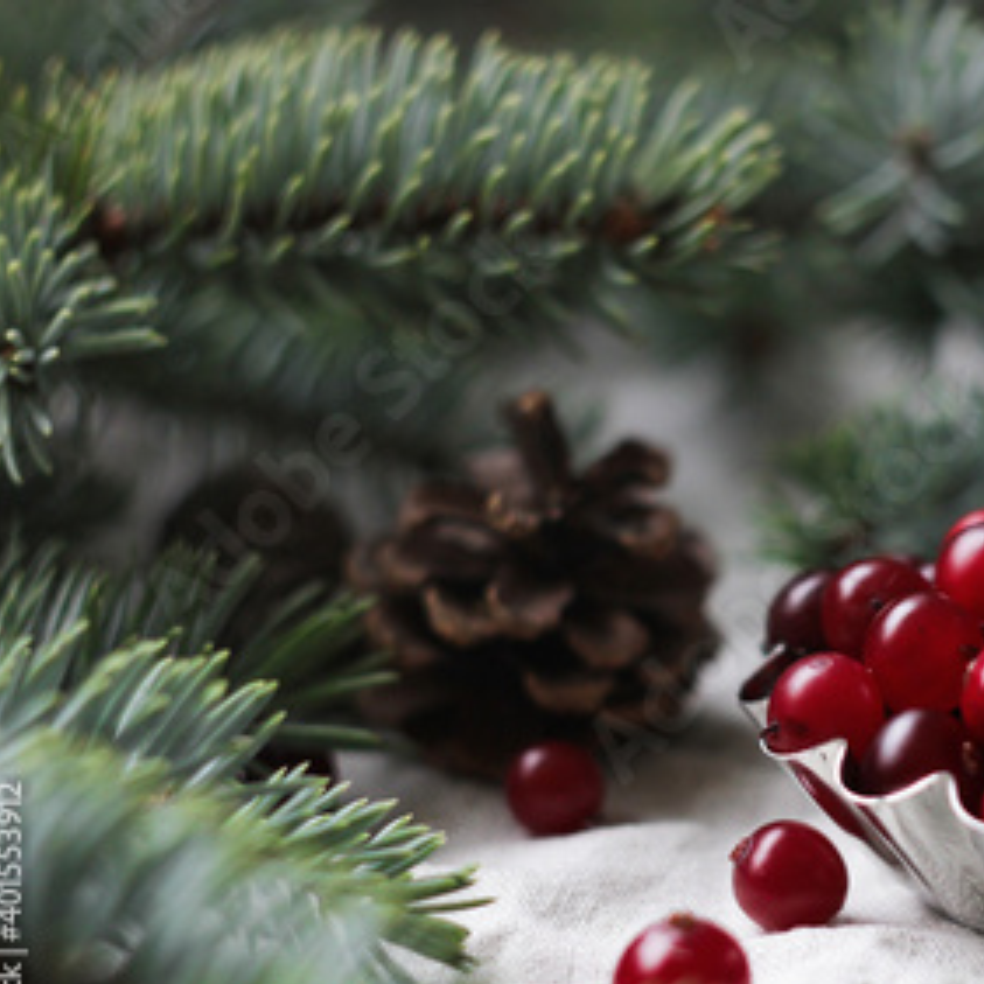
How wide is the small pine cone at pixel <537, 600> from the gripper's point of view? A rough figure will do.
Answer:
about 2 in
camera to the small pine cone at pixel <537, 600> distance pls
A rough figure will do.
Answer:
about 14 in
